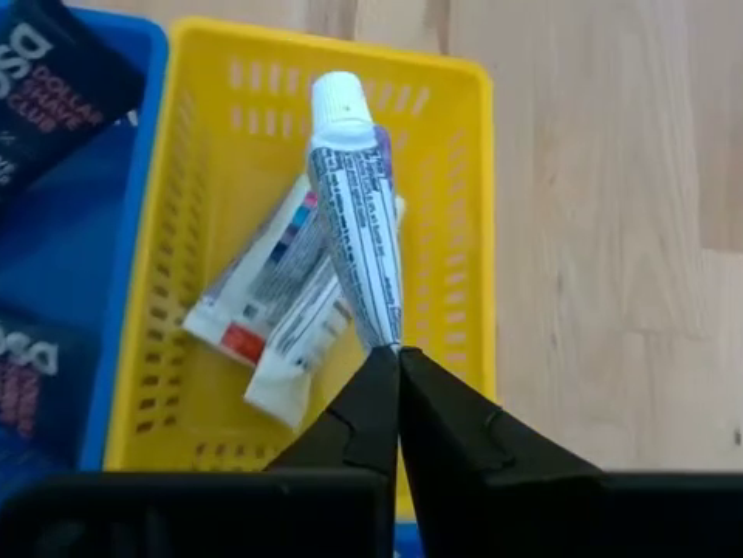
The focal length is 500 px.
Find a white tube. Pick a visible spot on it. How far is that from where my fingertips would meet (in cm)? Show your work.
Where the fingertips would meet: at (393, 368), depth ≈ 10.9 cm
White tube: at (347, 157), depth ≈ 12.9 cm
Ahead = object depth - fingertip depth = 12.9 - 10.9 = 2.0 cm
Right of the fingertips ≈ -1.0 cm
Down from the fingertips ≈ -5.1 cm
Total distance = √(ahead² + right² + down²) = √(2.0² + (-1.0)² + (-5.1)²) = 5.6 cm
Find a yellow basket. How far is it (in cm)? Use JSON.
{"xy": [243, 68], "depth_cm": 17.9}
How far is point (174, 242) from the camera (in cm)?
17.1
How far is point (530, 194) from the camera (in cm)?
24.0
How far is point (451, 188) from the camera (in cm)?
19.2
